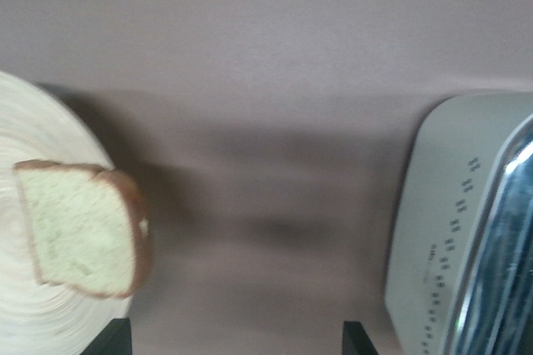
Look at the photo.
(1) Estimate the camera's range to the toaster. [centimetres]
Solution: Roughly 20.0 centimeters.
(2) Estimate the camera's range to the plate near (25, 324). [centimetres]
Solution: Roughly 44.3 centimeters.
(3) Estimate the camera's range to the bread. [centimetres]
Solution: Roughly 35.1 centimeters.
(4) hmm, the bread... left of my hand or right?
Solution: Left.
(5) to point at the toaster how must the gripper move in left right and up down
[centimetres]
Solution: Right 12.9 centimeters, up 0.8 centimeters.
(6) Sideways move to line up with the plate, please. [centimetres]
Solution: Left 28.4 centimeters.
